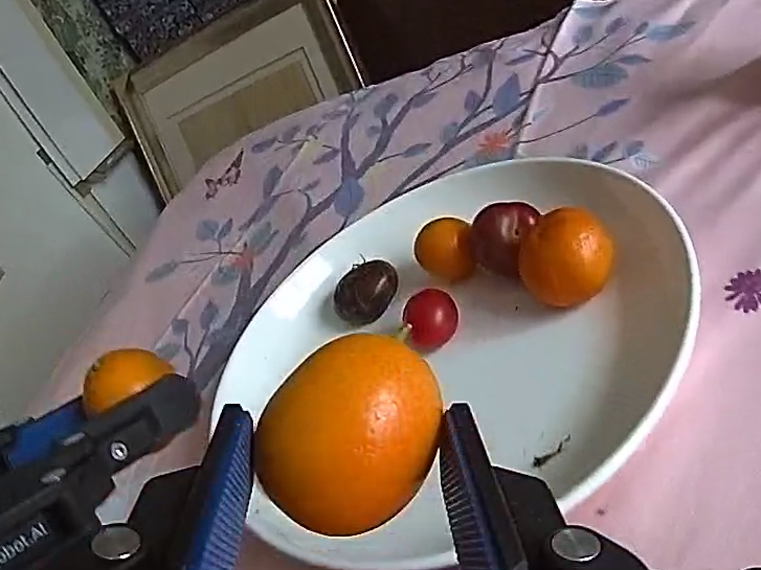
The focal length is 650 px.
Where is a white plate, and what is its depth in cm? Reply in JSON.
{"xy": [585, 380], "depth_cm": 26.3}
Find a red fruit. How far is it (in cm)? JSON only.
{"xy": [428, 314], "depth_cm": 32.2}
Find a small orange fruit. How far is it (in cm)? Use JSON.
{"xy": [562, 252], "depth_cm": 28.1}
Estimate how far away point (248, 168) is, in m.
0.691
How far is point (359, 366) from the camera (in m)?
0.112
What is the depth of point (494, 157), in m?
0.454
